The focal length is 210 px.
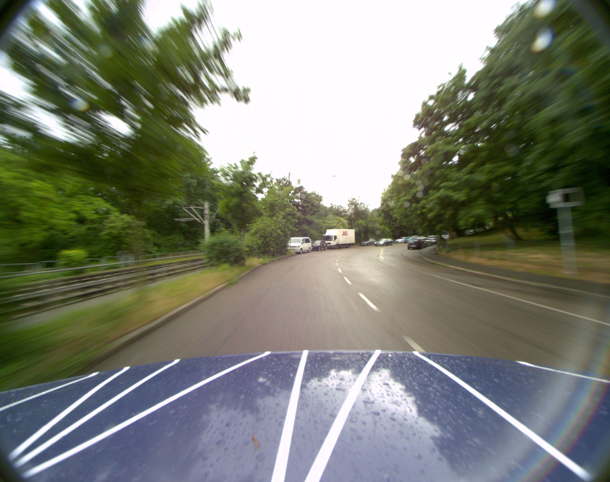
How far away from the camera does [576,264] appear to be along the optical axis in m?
7.85

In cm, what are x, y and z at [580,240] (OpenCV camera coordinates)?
(1549, -16, 1210)

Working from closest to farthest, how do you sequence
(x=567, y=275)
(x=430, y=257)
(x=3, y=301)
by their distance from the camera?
(x=3, y=301) < (x=567, y=275) < (x=430, y=257)

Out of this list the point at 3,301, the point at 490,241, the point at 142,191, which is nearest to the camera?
the point at 3,301

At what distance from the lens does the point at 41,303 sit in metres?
3.22

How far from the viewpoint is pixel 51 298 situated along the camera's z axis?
11.7ft

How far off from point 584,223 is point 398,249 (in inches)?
782

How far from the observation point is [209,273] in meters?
8.85

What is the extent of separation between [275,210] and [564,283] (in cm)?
1882

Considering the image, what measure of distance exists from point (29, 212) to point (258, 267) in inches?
708

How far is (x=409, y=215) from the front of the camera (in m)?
21.3

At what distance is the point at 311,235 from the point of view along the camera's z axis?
38254mm

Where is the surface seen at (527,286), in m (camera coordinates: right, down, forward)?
(7.72, 1.49, 7.46)

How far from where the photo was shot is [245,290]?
24.6ft

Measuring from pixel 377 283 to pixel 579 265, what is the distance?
7279 millimetres

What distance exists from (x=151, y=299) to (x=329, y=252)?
21896mm

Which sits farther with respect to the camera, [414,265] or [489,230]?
[489,230]

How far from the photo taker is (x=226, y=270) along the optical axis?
8332mm

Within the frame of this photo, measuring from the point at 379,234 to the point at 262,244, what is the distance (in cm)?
4750

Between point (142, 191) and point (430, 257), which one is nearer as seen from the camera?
point (142, 191)

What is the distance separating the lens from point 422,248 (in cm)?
2897

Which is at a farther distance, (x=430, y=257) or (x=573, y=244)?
(x=430, y=257)

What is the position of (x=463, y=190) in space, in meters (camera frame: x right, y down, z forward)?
(9.62, -3.21, 13.05)
